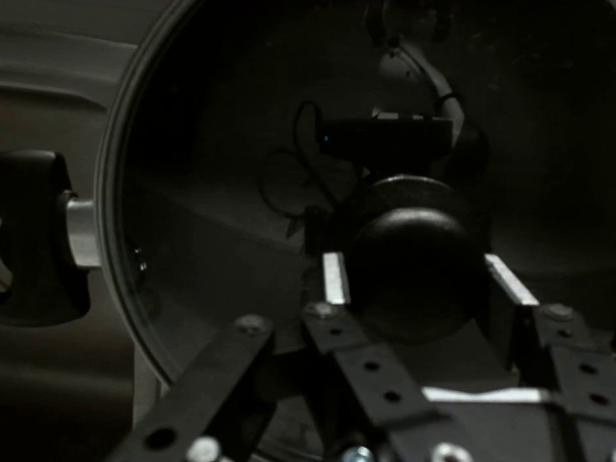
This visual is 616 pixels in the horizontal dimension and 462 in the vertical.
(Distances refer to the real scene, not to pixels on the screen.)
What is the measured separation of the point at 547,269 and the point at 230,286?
0.510 ft

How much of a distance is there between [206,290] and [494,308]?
5.71 inches

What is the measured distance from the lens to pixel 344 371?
0.312ft

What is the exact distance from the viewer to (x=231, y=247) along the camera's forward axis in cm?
24.3

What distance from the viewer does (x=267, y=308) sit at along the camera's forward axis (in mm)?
241

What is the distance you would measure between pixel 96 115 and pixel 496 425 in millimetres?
307

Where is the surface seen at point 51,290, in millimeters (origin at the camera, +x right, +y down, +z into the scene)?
(-117, 27, 221)

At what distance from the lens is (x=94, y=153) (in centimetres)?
32.5

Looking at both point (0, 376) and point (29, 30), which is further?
point (0, 376)

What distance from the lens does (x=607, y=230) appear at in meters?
0.22

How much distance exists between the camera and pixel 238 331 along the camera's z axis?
11.5 centimetres

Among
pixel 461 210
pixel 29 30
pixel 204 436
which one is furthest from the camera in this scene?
pixel 29 30

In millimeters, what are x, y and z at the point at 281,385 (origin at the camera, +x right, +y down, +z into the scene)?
(-6, 38, 117)

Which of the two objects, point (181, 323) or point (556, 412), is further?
point (181, 323)

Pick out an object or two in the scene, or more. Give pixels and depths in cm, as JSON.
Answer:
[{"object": "lid", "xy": [215, 145], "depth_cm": 23.5}, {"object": "pot handle", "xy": [32, 237], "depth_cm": 21.5}]

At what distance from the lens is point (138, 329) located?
232 millimetres

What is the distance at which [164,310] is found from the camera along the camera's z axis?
240 millimetres

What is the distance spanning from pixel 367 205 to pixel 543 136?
0.355 ft
